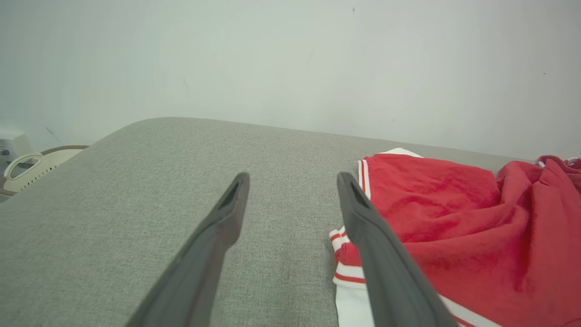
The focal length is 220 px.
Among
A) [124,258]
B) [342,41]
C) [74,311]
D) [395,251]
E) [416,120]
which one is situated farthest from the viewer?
[416,120]

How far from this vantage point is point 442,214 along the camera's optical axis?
9.58 inches

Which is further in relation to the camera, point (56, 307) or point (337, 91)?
point (337, 91)

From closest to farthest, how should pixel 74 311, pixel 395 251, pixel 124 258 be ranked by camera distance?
pixel 395 251
pixel 74 311
pixel 124 258

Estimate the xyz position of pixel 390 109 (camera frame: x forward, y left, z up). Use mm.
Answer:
(607, -284, 135)

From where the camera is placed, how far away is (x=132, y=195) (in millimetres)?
237

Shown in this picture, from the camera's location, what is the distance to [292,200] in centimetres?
24.8

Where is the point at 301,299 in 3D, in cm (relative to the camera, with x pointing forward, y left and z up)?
(16.7, -1.0, -10.8)

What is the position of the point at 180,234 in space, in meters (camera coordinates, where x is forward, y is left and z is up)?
(0.200, 0.098, -0.069)

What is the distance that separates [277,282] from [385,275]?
5.33 inches

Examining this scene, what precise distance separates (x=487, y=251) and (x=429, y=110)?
20.46 inches

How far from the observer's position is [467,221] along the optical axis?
0.741 ft

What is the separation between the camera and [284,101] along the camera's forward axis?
1.959 ft

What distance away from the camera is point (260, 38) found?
0.53 meters

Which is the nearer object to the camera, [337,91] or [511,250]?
[511,250]

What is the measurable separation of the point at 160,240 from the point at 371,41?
1.911ft

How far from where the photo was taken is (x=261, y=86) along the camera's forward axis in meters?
0.58

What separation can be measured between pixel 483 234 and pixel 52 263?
373mm

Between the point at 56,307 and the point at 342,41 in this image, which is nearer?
the point at 56,307

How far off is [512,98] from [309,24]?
0.60 metres

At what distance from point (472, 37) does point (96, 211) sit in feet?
2.62

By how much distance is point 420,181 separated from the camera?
290 millimetres

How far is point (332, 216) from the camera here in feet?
0.77
